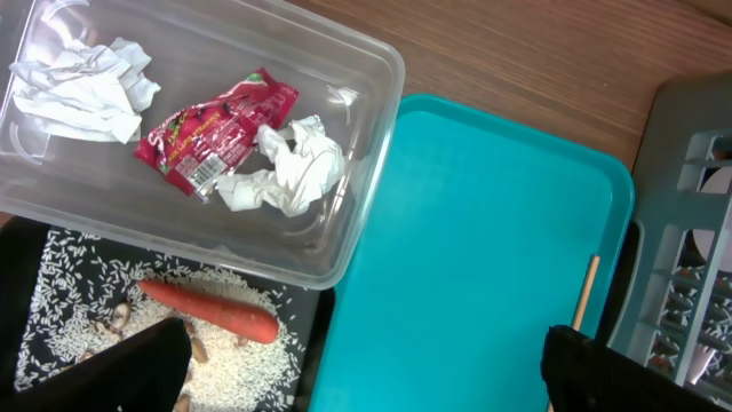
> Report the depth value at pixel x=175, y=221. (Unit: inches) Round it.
13
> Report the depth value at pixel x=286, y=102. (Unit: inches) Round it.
13
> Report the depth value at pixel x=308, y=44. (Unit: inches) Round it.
12
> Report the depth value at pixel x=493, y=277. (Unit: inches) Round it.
16
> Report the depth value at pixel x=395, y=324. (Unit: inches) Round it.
15
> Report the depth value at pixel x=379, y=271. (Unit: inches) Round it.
15
